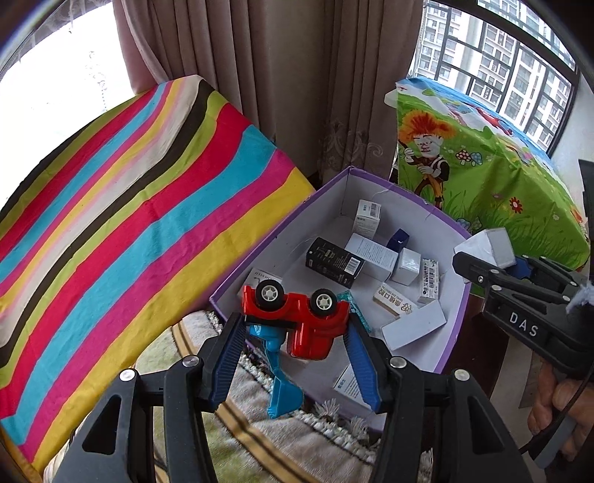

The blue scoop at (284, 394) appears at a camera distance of 104 mm.
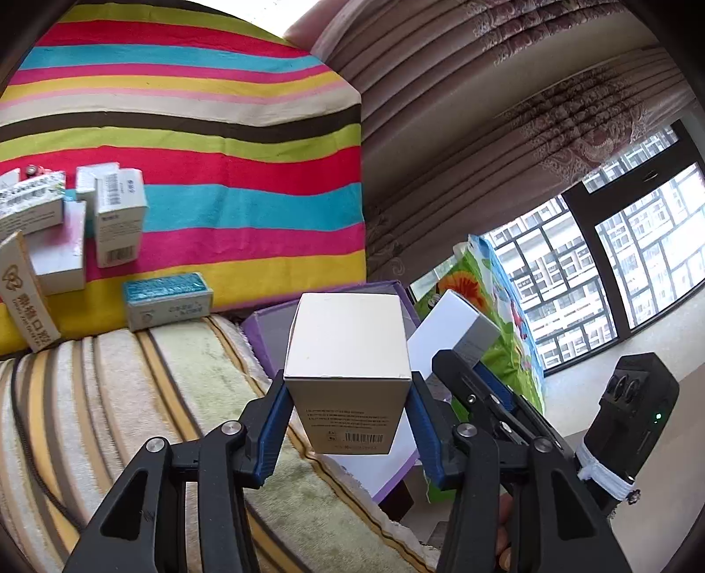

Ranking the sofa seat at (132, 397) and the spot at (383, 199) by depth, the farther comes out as the spot at (383, 199).
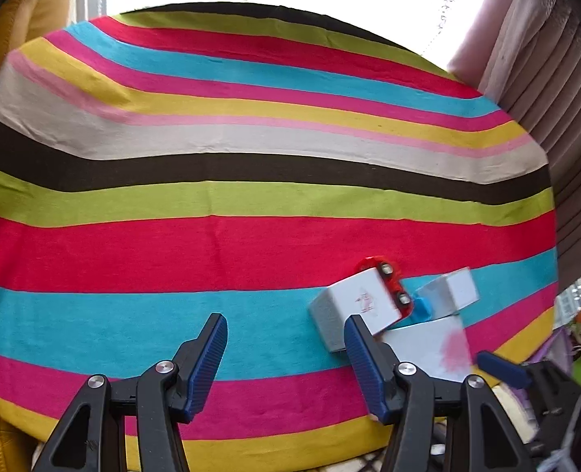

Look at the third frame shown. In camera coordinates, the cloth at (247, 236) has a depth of 201 mm.
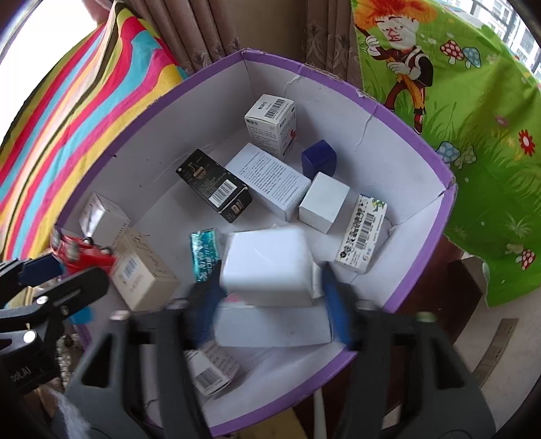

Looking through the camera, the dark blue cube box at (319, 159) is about 192 mm away.
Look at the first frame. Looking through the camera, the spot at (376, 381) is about 66 mm away.
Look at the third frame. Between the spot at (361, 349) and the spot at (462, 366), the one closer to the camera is the spot at (361, 349).
